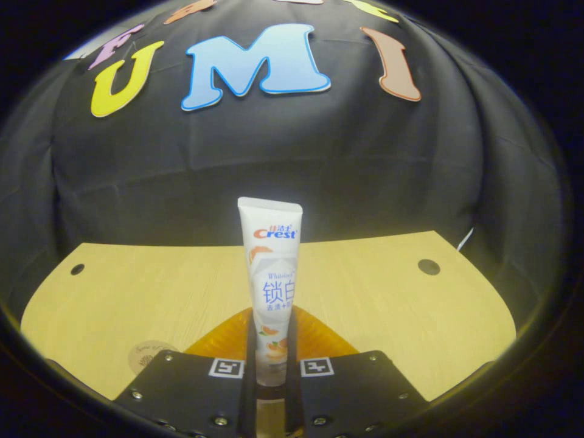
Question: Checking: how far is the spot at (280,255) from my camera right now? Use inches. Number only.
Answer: 3.8

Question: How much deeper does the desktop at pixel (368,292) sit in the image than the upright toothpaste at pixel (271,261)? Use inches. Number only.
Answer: 7.8

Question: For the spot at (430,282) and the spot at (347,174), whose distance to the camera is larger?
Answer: spot at (347,174)

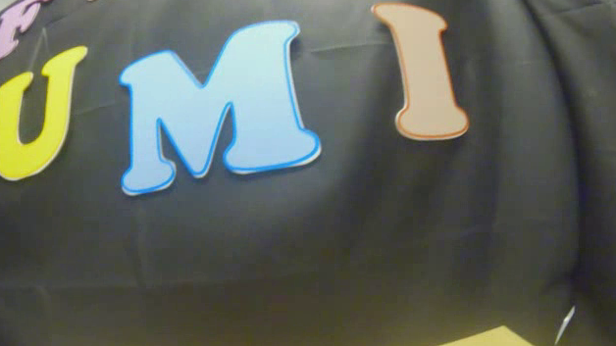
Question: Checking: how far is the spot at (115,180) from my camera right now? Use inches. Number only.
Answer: 19.8

